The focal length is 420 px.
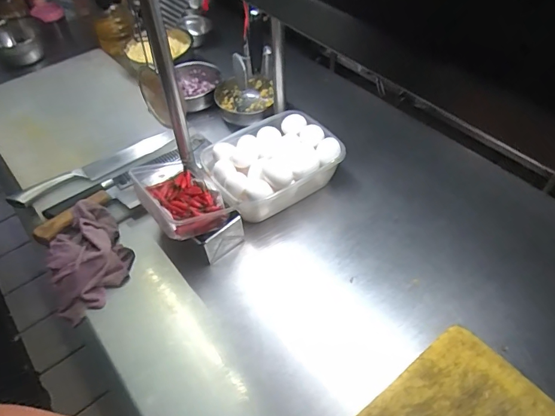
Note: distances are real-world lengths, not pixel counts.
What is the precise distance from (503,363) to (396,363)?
0.139m

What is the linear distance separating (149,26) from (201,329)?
0.442 metres

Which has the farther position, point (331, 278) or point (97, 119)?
point (97, 119)

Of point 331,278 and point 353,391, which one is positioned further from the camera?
point 331,278

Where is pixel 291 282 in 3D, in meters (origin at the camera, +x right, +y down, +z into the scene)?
(0.022, 0.118, 0.669)

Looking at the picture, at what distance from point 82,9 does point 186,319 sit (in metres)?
1.049

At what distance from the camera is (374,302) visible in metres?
0.646

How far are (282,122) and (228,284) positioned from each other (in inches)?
13.16

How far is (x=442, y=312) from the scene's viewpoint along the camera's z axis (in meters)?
0.635

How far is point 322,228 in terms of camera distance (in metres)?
0.744

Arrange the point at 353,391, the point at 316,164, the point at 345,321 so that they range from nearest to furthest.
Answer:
1. the point at 353,391
2. the point at 345,321
3. the point at 316,164

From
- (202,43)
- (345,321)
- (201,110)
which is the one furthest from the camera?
(202,43)

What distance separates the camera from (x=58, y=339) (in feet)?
5.072

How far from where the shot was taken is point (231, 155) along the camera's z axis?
733 mm

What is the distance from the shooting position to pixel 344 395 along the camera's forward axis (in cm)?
55.8

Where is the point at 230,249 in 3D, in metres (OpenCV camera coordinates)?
(-0.080, 0.071, 0.717)

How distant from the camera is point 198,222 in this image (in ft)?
2.110

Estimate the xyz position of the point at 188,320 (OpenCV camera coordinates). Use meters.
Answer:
(-0.134, 0.168, 0.634)

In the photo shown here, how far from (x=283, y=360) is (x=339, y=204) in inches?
12.20

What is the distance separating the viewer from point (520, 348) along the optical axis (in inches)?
23.45

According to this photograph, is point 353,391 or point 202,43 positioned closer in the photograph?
point 353,391

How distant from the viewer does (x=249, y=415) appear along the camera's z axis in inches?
21.79

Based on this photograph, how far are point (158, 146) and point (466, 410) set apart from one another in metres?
0.717
